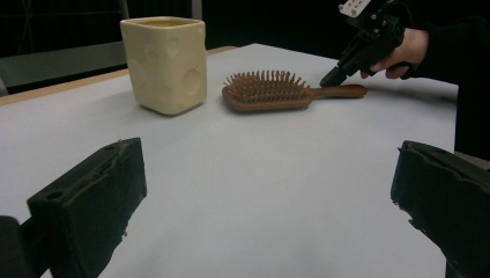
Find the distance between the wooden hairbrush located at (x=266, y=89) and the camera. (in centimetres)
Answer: Close to 34.9 cm.
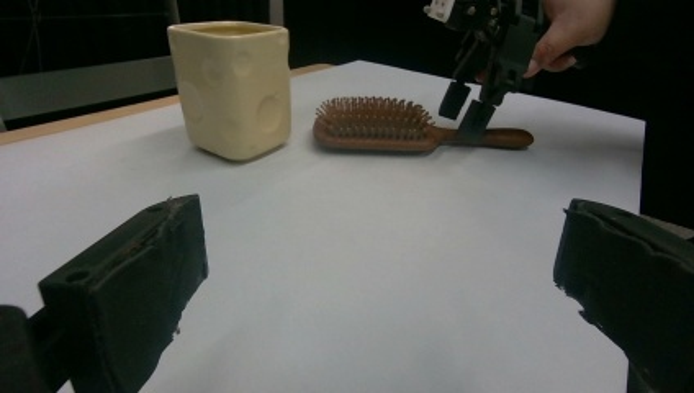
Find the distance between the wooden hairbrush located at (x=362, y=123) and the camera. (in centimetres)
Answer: Close to 35.1 cm.
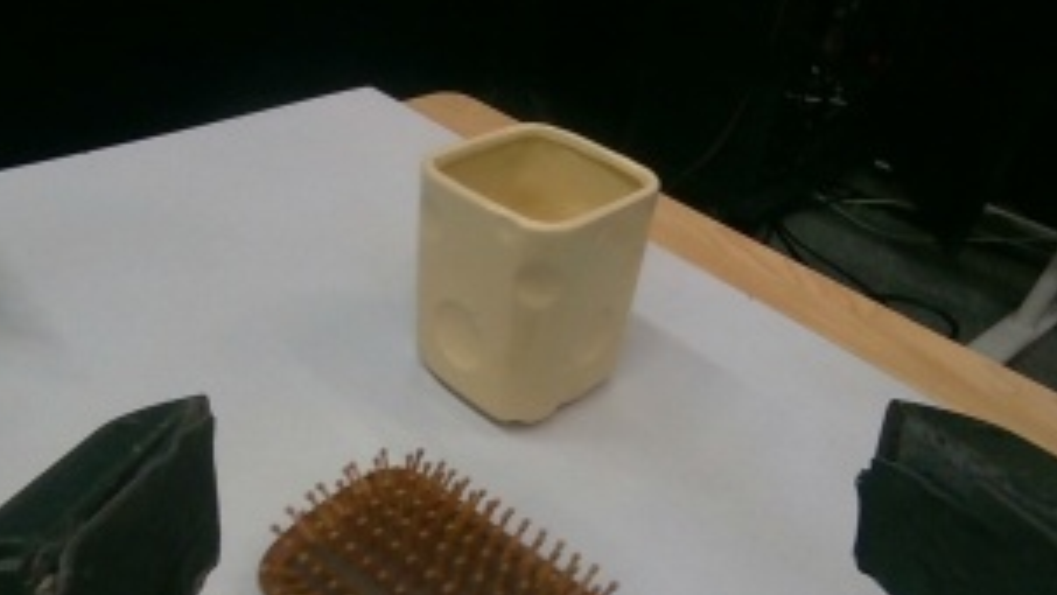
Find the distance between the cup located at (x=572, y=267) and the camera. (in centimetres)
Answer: Close to 30.0 cm.
